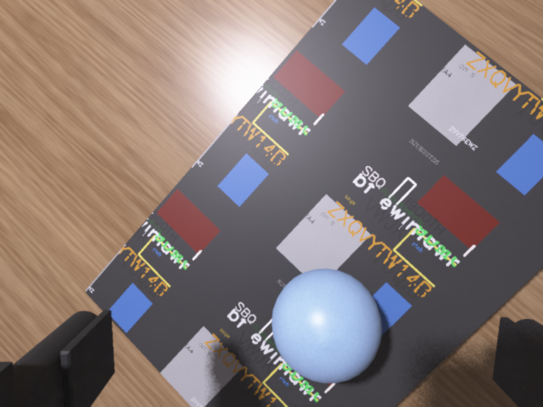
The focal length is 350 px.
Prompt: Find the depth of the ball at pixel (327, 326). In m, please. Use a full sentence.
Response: The estimated depth of the ball at pixel (327, 326) from the camera is 0.12m.

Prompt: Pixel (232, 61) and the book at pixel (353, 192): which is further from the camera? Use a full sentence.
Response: Ranking pixel (232, 61) and the book at pixel (353, 192) by depth, the farther comes out as pixel (232, 61).

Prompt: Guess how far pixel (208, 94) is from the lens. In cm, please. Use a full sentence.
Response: From where the picture was taken, pixel (208, 94) is about 19cm away.

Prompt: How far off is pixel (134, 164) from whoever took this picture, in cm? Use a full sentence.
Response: The range from the camera to pixel (134, 164) is 19cm.

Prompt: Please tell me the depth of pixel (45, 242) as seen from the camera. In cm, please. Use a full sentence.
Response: Seen from the camera, pixel (45, 242) lies at a depth of 20cm.

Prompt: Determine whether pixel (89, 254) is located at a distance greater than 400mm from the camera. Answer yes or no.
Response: No

